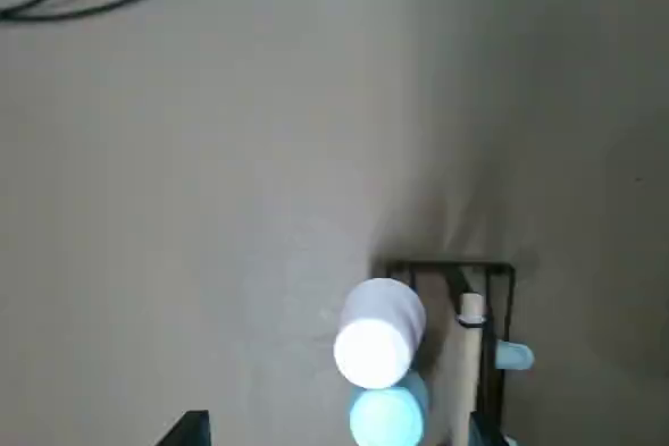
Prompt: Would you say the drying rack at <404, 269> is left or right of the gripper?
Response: right

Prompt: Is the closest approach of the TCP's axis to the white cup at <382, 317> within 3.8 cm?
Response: yes

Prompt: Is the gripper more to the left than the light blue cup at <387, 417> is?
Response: yes

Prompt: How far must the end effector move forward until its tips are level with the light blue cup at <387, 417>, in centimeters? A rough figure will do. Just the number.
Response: 17

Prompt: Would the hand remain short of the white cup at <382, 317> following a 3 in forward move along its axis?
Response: yes

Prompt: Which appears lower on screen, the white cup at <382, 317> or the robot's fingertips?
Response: the robot's fingertips

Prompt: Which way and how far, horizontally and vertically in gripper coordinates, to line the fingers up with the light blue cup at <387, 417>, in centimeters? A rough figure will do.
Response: 2 right / 8 down

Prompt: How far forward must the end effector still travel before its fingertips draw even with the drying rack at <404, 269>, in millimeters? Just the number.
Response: 325

